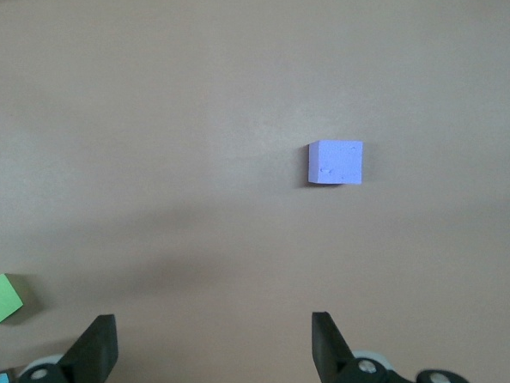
From the wrist cam's point of view, where is the purple block relative to the gripper's aim, horizontally and vertically?
Answer: right 15 centimetres, up 7 centimetres
Along the gripper's forward direction, how far do the fingertips have left to the purple block?
Answer: 30 centimetres
